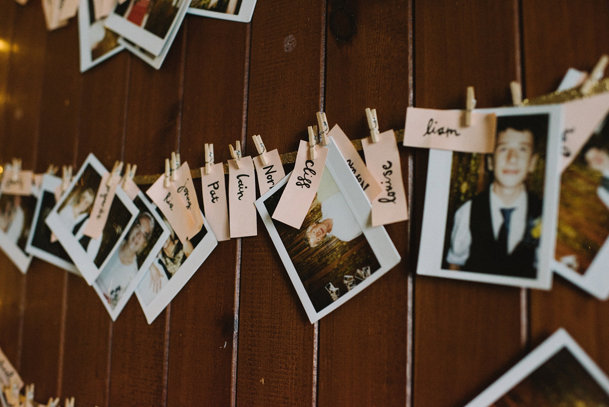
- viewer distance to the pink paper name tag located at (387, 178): 34 centimetres
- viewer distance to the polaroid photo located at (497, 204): 31 centimetres
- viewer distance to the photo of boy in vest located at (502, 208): 31 centimetres
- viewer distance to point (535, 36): 31 centimetres
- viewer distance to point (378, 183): 35 centimetres
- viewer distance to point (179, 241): 44 centimetres
